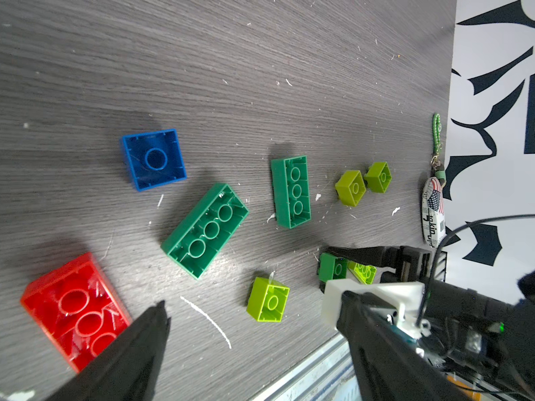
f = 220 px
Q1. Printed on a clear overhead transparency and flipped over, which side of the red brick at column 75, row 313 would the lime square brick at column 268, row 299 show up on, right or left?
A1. left

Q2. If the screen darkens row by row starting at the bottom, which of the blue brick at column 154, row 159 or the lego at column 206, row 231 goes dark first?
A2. the lego

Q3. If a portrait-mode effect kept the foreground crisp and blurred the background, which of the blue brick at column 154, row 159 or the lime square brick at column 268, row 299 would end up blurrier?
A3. the lime square brick

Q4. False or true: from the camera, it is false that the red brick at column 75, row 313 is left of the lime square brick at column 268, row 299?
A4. false

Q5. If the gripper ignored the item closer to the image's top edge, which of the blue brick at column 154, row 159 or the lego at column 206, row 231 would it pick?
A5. the lego

